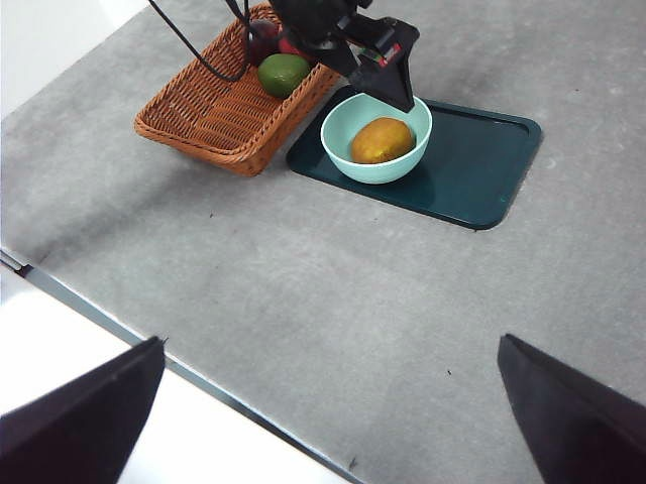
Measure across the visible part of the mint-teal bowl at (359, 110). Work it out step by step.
Real span ≈ 11.7 cm
Opposite edges: (320, 135), (427, 143)
Span in pixels = sqrt((427 - 320)^2 + (143 - 135)^2) = 107 px
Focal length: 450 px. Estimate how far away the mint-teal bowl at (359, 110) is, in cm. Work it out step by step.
Distance = focal length * real span / span in pixels = 450 * 11.7 / 107 = 49.2 cm
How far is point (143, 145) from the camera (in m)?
0.641
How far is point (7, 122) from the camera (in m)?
0.747
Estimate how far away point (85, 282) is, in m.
0.517
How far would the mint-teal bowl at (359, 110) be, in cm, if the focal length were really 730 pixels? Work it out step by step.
Distance = focal length * real span / span in pixels = 730 * 11.7 / 107 = 79.8 cm
